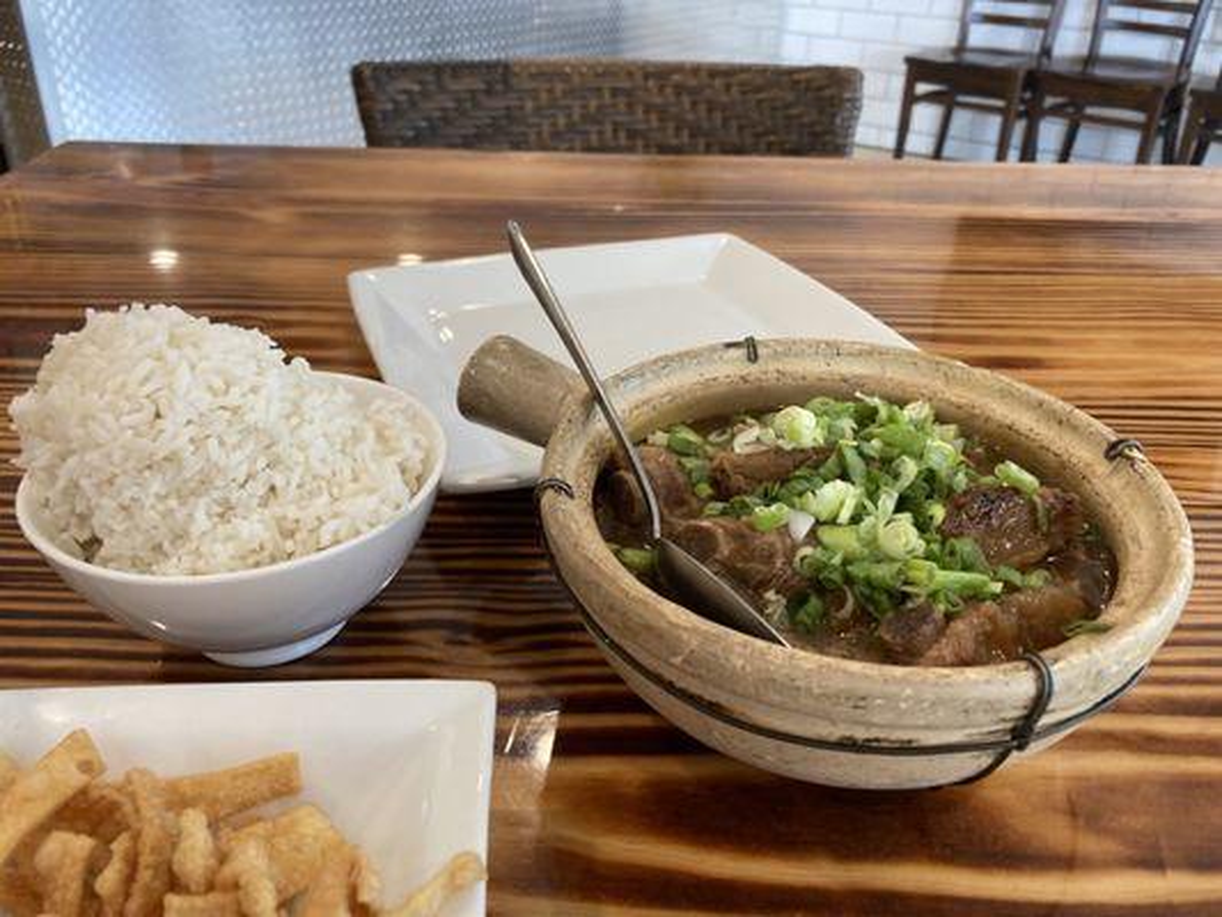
Could you estimate how far the brown clay pot at (803, 682) is from the camera?
418 millimetres.

Looking at this photo, is the metal spoon farther from the camera than the white square plate at (601, 312)? Return a boolean.
False

which is nearer, point (755, 299) or the bowl of white rice at (221, 484)
The bowl of white rice at (221, 484).

